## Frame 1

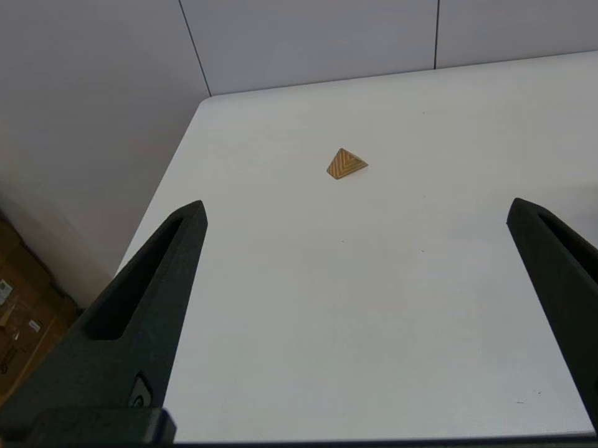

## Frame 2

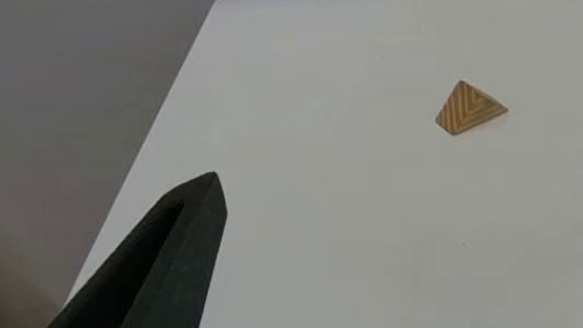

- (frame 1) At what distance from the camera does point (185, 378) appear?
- roughly 0.325 meters
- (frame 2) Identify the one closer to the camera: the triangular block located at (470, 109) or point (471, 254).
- point (471, 254)
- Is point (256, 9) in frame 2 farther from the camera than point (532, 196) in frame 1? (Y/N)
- Y
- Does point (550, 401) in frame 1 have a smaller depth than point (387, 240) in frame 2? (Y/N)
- Y
